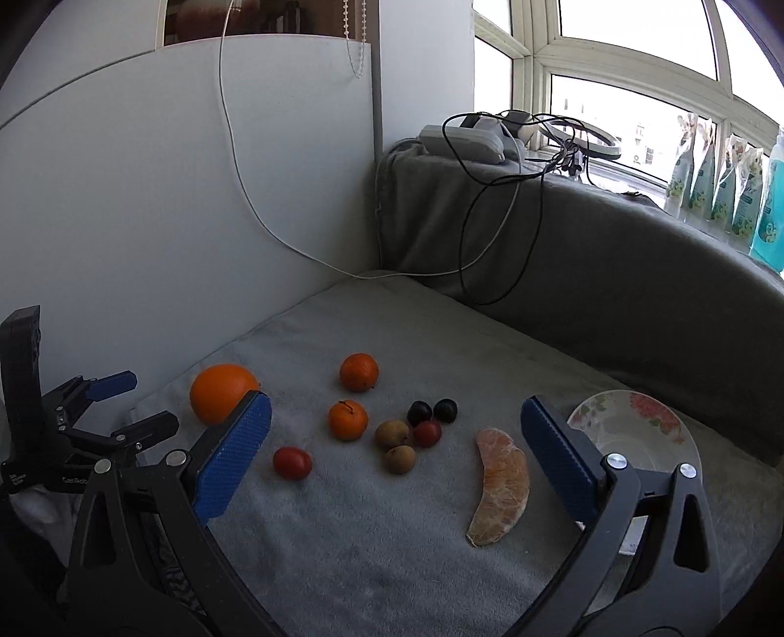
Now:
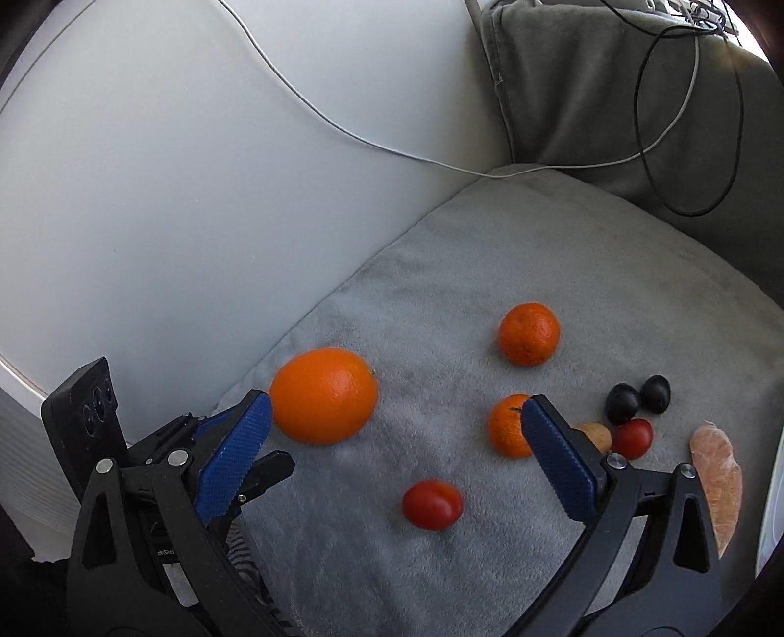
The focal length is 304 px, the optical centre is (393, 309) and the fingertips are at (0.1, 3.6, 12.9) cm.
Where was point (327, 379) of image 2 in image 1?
[230, 381]
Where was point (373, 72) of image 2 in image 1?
[298, 194]
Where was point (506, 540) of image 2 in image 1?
[342, 490]
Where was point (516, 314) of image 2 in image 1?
[350, 358]
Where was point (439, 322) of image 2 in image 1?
[305, 364]
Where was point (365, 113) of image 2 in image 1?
[288, 222]
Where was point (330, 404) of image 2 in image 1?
[229, 397]
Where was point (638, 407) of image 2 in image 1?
[429, 415]
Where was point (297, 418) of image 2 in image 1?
[205, 403]
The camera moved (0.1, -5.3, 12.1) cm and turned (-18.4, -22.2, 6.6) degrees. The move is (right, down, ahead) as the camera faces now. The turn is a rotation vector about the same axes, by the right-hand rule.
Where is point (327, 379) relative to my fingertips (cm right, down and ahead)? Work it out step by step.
In image 1: (230, 381)
Lens distortion: too large to triangulate
Depth ≈ 16.5 cm
Right of the camera ≈ -3.7 cm
Down from the camera ≈ 4.0 cm
From the fingertips = (right, down, depth) - fingertips = (-3.7, 4.0, 16.5) - (0.1, 3.6, 12.9) = (-3.8, 0.4, 3.6) cm
Would closing now pinch that exact spot? no
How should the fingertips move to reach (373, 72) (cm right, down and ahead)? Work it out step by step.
In image 1: (298, 194)
Lens distortion: too large to triangulate
Depth ≈ 20.0 cm
Right of the camera ≈ -1.7 cm
Down from the camera ≈ -20.2 cm
From the fingertips = (right, down, depth) - fingertips = (-1.7, -20.2, 20.0) - (0.1, 3.6, 12.9) = (-1.8, -23.8, 7.1) cm
Would closing now pinch that exact spot? no
